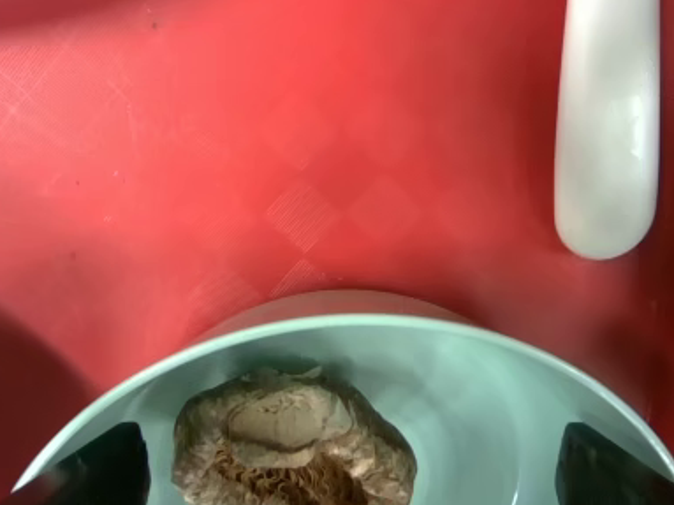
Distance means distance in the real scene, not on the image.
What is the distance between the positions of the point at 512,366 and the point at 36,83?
0.112 m

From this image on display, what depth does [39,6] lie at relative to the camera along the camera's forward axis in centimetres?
10.9

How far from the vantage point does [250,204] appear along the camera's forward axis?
0.120 meters

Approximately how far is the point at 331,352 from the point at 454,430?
0.116 feet

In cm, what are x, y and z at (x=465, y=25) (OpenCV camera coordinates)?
(2.5, -4.5, 11.1)

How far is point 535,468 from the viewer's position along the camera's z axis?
0.426ft

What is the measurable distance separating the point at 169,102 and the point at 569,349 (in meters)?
0.102

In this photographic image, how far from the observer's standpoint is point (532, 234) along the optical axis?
0.402 ft

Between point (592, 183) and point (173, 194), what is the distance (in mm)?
85

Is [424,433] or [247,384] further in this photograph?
[424,433]

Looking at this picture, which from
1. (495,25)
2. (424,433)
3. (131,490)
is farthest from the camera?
(424,433)

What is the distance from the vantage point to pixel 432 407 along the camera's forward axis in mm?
131

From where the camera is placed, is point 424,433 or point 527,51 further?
point 424,433

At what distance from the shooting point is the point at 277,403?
0.330ft

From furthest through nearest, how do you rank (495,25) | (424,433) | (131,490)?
1. (424,433)
2. (495,25)
3. (131,490)

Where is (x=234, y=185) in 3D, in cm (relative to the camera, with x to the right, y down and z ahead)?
(-2.1, -1.4, 11.9)

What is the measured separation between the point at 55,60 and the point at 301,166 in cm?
5.1

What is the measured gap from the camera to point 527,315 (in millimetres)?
128

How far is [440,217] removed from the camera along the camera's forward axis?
0.121 m

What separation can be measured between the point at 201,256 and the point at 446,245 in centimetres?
5.2

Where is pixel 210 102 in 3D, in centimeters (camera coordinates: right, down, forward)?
(-2.5, -3.0, 11.4)

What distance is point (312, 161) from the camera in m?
0.118

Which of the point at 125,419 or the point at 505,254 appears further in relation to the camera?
the point at 505,254
